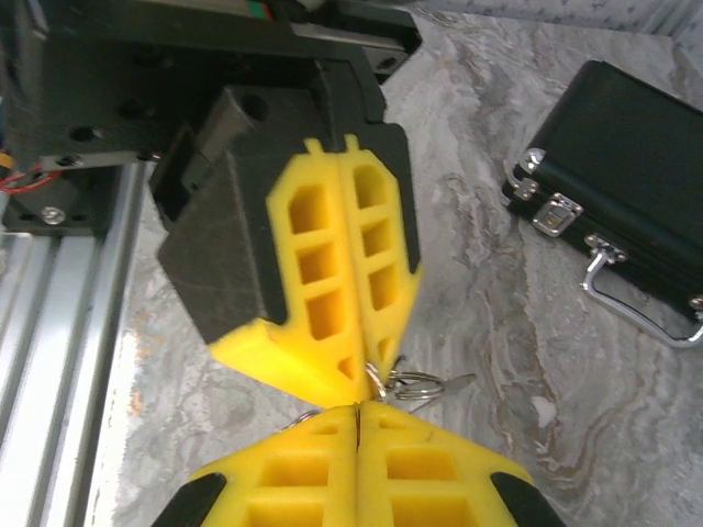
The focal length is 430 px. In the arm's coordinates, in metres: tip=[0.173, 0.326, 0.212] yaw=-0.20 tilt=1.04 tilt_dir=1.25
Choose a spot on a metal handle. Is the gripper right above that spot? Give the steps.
Metal handle: at (604, 257)
Spot straight below the gripper: (296, 502)
Gap right in the image ≈ 0.241 m
Gap up in the image ≈ 0.175 m
Image right, in the arm's axes = (cos(yaw), sin(yaw)) = (cos(-0.20), sin(-0.20)) = (0.980, -0.199)
Image up, in the arm's axes = (-sin(yaw), cos(yaw)) = (0.199, 0.980)
Move = gap right × image right + gap up × image up = 0.241 × (0.980, -0.199) + 0.175 × (0.199, 0.980) = (0.271, 0.124) m
Goal = tip + move = (0.173, 0.326) + (0.271, 0.124) = (0.444, 0.450) m
Distance to move = √(0.271² + 0.124²) = 0.298 m
Lined up (within 0.02 m)? 0.298 ≥ 0.02, so no
